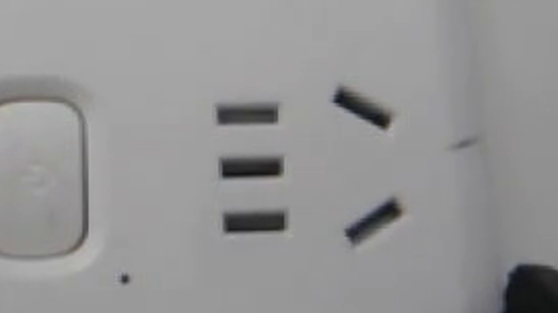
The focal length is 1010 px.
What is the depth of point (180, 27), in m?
0.120
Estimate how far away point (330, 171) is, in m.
0.118
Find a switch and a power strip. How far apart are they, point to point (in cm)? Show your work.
Switch: at (33, 136), depth ≈ 11.4 cm
Power strip: at (192, 217), depth ≈ 11.4 cm
Difference across the image ≈ 2.0 cm
Depth difference = 11.4 - 11.4 = 0.0 cm
Distance = sqrt(difference across the image^2 + depth difference^2) = sqrt(2.0^2 + 0.0^2) = 2.0 cm
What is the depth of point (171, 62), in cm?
11.9
